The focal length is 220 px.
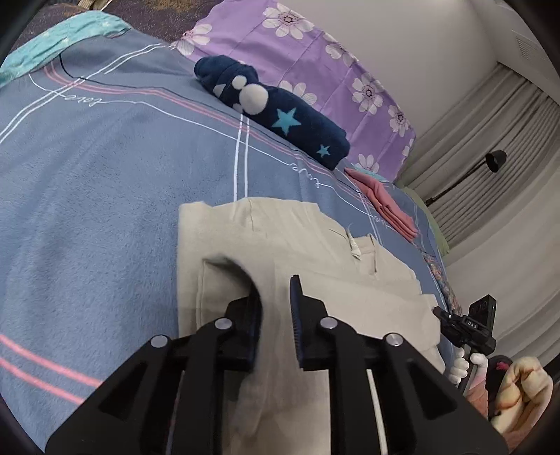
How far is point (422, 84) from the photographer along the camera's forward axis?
1015 millimetres

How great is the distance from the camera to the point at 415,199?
3.976 feet

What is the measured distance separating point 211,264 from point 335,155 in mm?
353

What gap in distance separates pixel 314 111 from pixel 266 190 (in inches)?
9.84

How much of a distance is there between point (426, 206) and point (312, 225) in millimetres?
1449

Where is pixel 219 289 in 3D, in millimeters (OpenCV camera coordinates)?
(-34, 35, 118)

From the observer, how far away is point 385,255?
355 mm

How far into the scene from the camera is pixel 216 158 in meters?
0.217

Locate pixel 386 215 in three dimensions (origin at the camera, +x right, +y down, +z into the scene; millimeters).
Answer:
(272, -32, 499)

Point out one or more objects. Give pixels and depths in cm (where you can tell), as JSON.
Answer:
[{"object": "teal cloth", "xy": [63, 38]}, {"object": "cream garment", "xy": [298, 238], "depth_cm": 20.9}, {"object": "blue-grey blanket", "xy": [104, 174], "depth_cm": 12.2}]

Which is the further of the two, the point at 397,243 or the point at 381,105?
the point at 381,105

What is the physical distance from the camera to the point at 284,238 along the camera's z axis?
0.195 m

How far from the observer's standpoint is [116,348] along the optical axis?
73 millimetres

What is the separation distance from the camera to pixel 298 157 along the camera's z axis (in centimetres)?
35.0

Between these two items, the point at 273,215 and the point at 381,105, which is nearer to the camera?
the point at 273,215

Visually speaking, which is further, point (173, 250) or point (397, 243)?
point (397, 243)

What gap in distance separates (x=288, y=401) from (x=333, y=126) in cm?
43.7

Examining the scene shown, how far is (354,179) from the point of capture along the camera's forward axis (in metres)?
0.640
